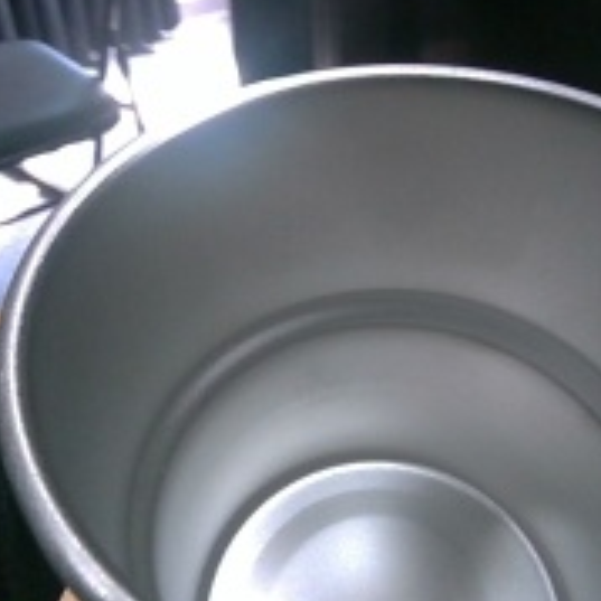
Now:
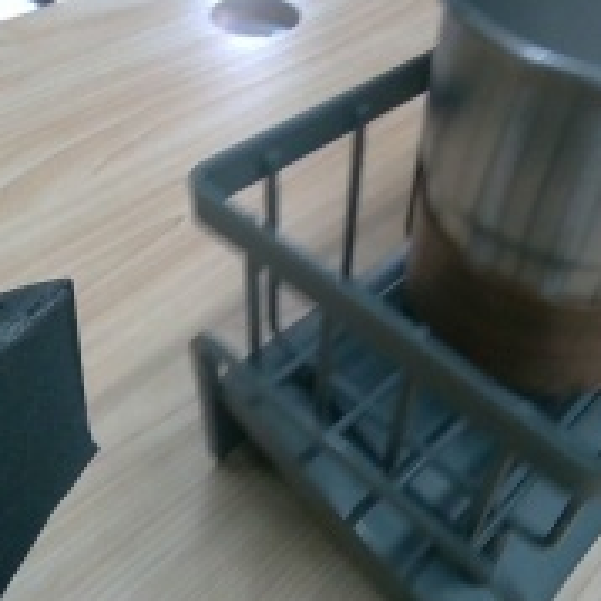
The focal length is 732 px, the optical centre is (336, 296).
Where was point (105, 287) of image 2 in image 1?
out of view
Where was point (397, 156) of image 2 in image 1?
hidden
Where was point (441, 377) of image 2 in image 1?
out of view
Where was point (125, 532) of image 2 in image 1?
out of view
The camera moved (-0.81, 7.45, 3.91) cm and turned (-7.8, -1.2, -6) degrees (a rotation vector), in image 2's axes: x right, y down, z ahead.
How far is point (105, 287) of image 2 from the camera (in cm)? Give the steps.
In image 1: out of view, so can't triangulate
Depth ≈ 25.6 cm
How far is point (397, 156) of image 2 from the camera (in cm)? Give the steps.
In image 1: hidden, so can't triangulate
Depth ≈ 31.9 cm
